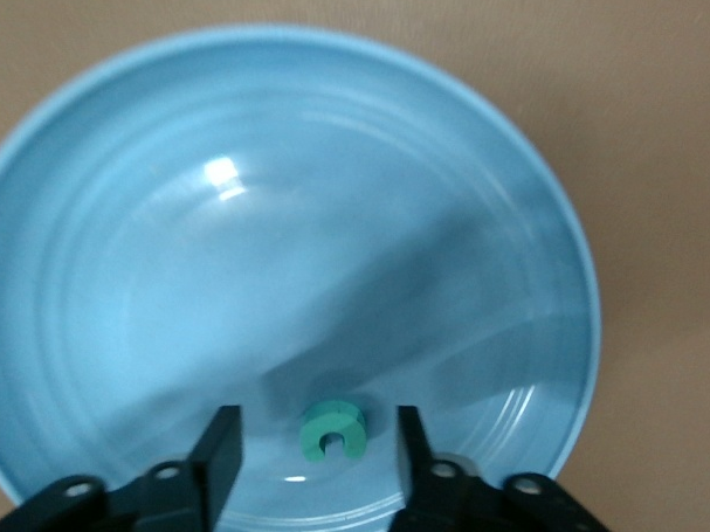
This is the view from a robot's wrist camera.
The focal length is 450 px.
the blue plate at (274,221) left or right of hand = left
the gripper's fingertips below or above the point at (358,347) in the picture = below
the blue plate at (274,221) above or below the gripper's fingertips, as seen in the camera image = above
